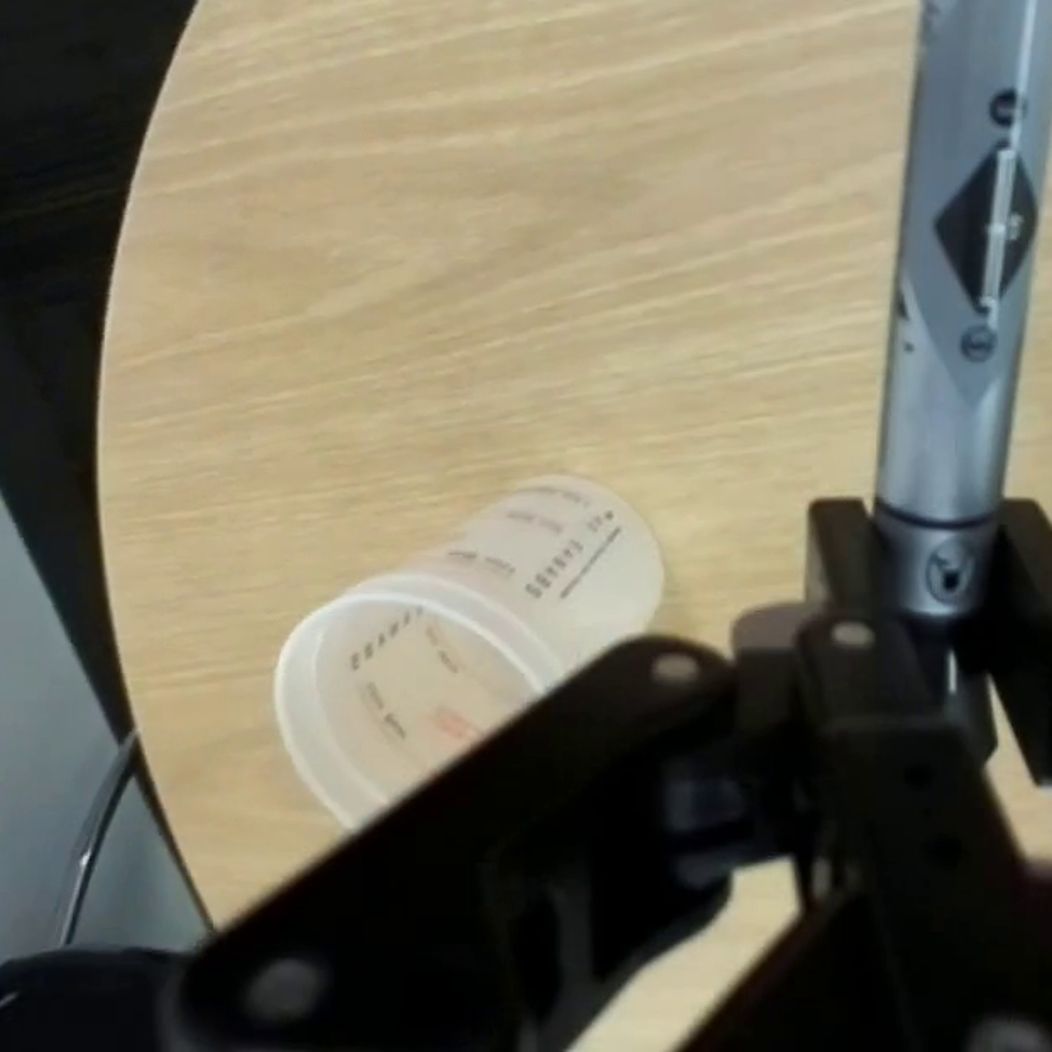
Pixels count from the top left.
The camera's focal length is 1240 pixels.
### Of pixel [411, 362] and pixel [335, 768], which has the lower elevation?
pixel [411, 362]

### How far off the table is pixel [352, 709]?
about 8.5cm

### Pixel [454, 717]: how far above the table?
about 5.6cm

